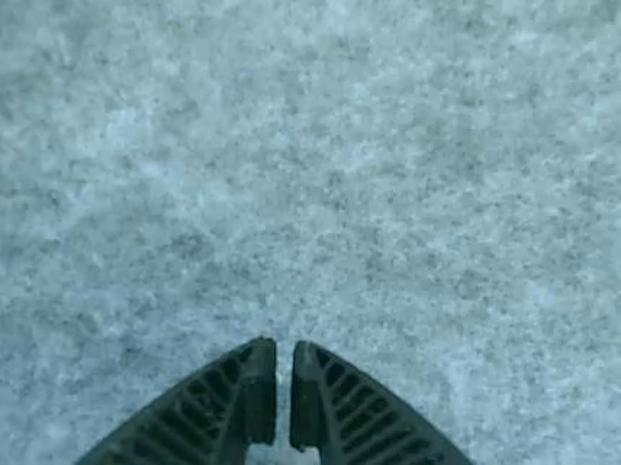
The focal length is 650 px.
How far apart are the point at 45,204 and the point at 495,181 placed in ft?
0.310

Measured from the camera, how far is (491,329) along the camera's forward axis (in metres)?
0.134

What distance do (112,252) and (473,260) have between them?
7.5 cm

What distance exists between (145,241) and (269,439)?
0.049m

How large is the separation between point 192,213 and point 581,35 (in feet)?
0.301

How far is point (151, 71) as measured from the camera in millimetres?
141

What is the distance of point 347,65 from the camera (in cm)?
14.1

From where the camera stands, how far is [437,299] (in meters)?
0.135

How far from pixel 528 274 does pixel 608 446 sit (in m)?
0.037

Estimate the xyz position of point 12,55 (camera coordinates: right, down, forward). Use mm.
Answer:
(-64, -38, 143)

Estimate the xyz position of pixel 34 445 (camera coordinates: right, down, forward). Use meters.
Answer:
(-0.055, 0.042, 0.131)

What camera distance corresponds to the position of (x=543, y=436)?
0.131 m

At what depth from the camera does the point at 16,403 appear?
0.433 feet

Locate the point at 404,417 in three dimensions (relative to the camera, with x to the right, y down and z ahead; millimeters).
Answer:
(15, 29, 101)

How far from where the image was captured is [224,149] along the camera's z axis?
0.138 m

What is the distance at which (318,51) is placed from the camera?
0.464 feet

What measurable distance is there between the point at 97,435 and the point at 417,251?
7.4cm

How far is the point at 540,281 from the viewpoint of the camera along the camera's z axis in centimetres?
13.5
